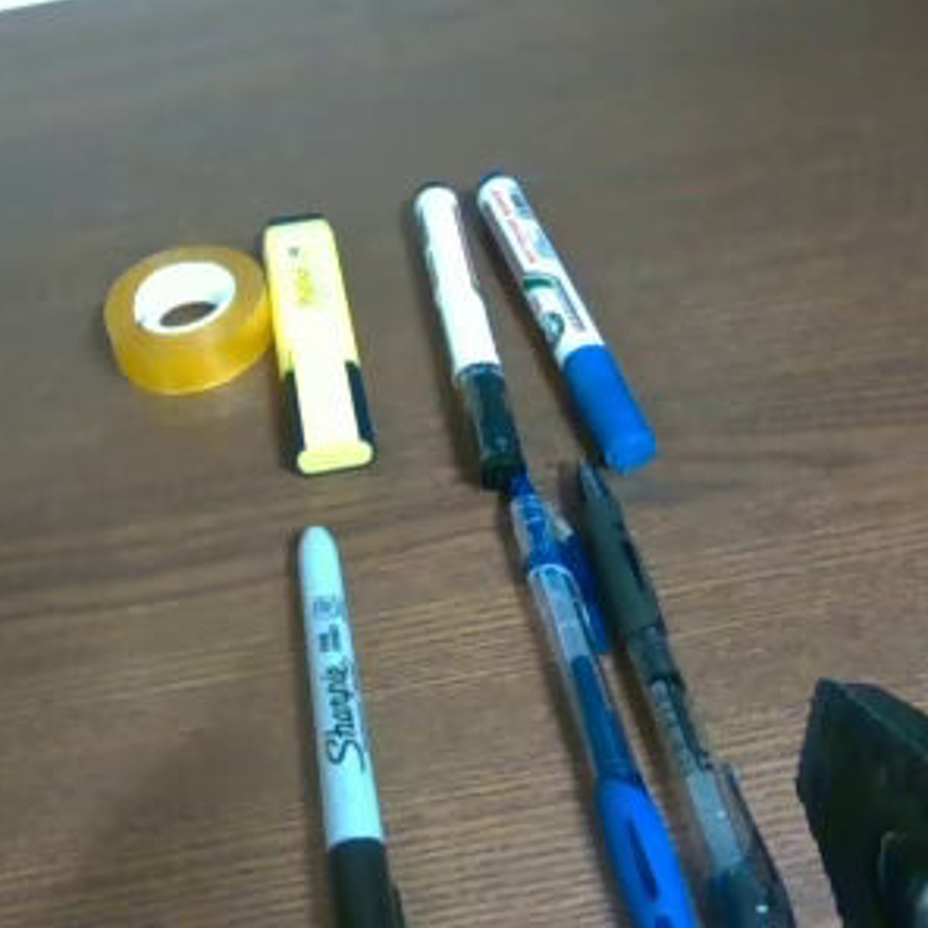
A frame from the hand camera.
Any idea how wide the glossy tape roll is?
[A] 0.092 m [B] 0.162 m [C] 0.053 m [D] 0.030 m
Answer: C
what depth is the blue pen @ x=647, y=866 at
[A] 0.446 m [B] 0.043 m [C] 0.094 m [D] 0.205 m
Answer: D
